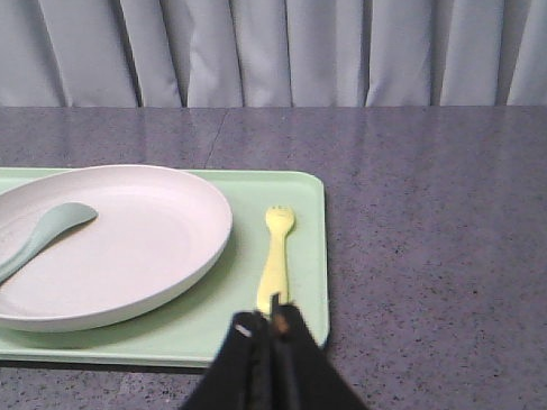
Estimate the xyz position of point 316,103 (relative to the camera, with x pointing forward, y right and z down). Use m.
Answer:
(0.779, 0.060, -0.142)

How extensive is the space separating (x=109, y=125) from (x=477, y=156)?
0.459 m

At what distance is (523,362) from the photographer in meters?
0.352

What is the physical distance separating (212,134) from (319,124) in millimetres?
140

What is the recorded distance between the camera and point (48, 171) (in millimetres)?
584

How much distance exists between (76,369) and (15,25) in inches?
22.70

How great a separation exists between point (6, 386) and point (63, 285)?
9.7 centimetres

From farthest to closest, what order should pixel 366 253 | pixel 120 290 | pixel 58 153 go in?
1. pixel 58 153
2. pixel 366 253
3. pixel 120 290

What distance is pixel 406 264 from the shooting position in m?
0.444

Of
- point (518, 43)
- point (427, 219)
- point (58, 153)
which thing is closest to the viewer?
point (427, 219)

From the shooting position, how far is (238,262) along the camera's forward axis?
447 millimetres

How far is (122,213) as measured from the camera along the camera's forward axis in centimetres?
51.6

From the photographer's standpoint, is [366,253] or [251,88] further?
[251,88]

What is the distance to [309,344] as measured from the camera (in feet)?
0.315

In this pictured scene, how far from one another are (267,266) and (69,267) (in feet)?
0.524

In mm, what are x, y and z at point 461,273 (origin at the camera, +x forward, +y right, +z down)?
(433, 144, 53)

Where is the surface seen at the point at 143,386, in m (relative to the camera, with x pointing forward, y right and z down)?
(0.337, -0.079, 0.111)

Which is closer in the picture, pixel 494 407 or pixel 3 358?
pixel 494 407

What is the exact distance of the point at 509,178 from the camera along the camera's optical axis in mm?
575

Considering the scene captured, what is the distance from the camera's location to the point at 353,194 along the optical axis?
0.549 m

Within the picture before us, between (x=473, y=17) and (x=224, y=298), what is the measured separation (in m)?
0.514

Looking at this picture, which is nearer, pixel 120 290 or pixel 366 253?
pixel 120 290

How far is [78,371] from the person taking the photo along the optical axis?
0.349 metres
